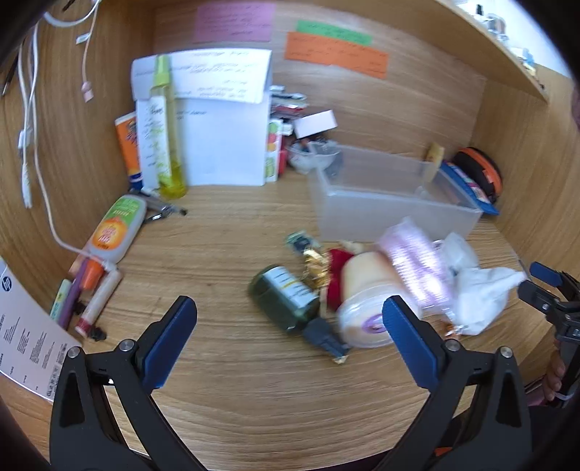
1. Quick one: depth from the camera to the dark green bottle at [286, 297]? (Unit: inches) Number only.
6.4
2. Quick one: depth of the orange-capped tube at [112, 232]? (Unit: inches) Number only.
8.0
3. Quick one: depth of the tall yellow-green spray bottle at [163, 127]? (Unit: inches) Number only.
9.2
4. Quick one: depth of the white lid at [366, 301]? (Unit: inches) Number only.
5.7
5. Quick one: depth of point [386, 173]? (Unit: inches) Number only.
14.7
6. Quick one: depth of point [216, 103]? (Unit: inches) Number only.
10.4
